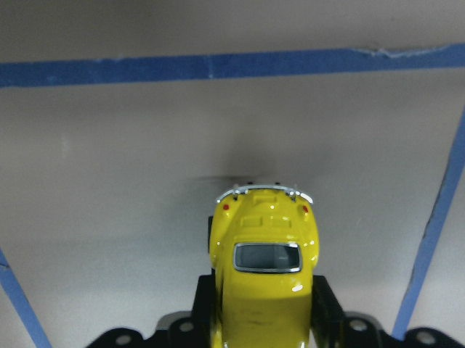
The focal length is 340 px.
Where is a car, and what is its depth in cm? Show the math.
Pixel: (264, 246)
Edges: (211, 266), (315, 266)
Size in pixels = 315 - 211 = 104 px
True size ≈ 4.1 cm
Distance = focal length * true size / size in pixels = 340 * 4.1 / 104 = 13.4 cm
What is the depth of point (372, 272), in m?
0.204
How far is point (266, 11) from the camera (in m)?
0.130
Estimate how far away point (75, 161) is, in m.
0.157
